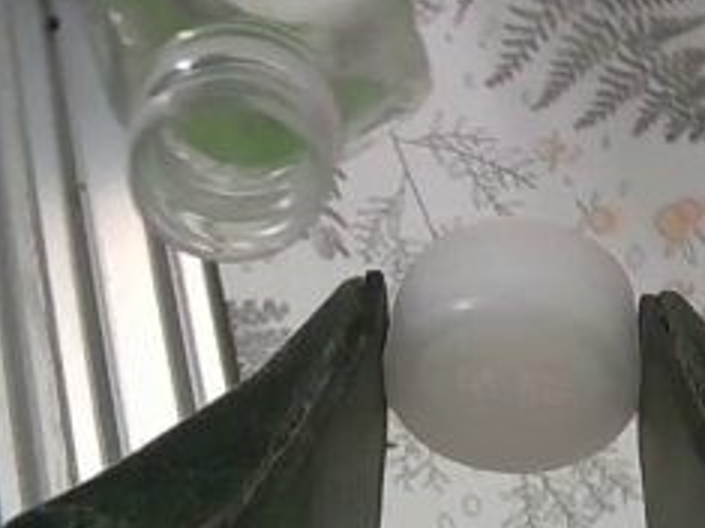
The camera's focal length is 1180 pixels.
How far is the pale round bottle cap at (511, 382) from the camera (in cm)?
14.3
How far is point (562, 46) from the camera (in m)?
0.444
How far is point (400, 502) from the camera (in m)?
0.396
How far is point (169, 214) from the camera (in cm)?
17.9
